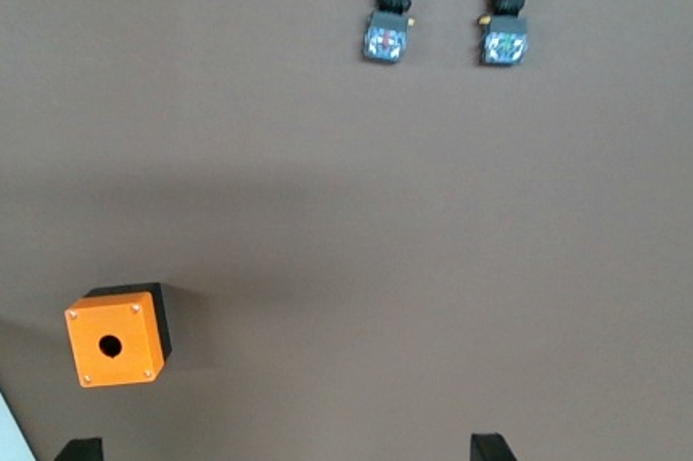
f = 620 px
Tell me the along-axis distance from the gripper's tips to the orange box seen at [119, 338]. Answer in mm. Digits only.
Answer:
396
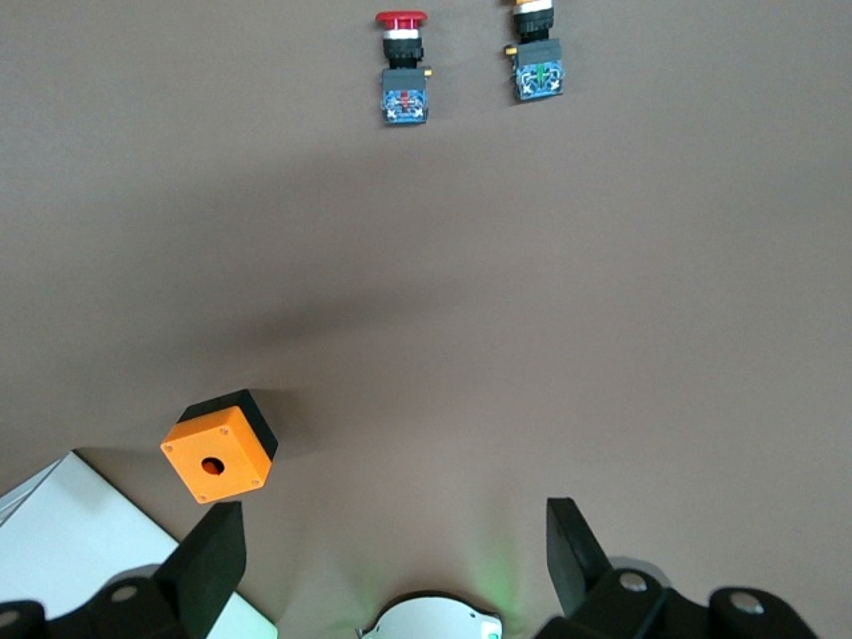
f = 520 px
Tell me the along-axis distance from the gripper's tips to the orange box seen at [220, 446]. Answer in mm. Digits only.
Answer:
307
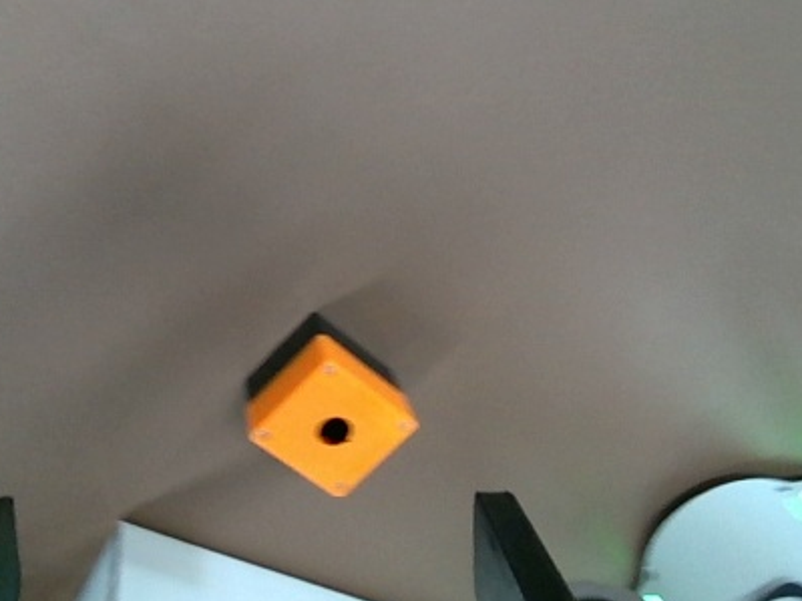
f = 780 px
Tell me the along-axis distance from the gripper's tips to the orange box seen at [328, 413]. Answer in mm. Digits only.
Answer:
298
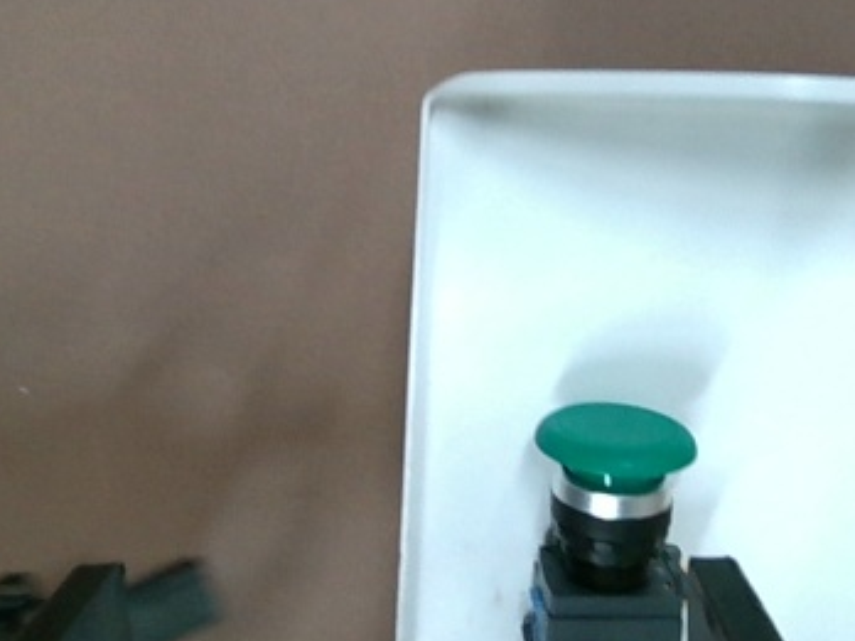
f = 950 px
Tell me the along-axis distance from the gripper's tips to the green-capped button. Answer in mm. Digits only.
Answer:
56
